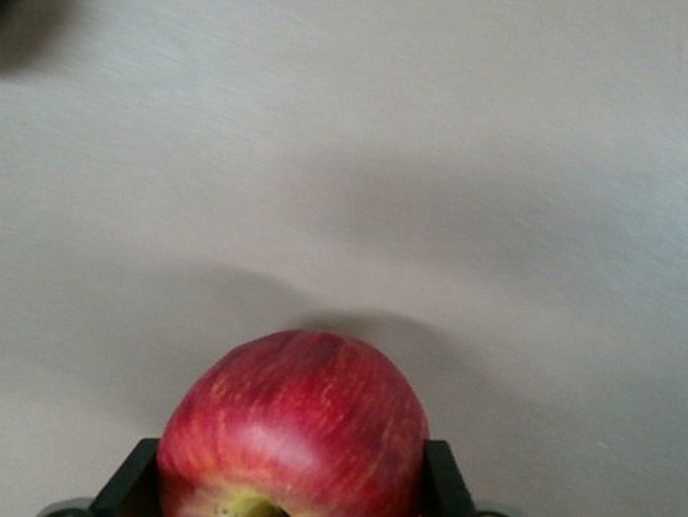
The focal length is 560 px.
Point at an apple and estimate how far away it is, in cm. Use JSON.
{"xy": [289, 458], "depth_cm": 12.1}
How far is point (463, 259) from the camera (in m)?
0.191
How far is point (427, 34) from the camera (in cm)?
17.7
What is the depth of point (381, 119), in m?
0.184
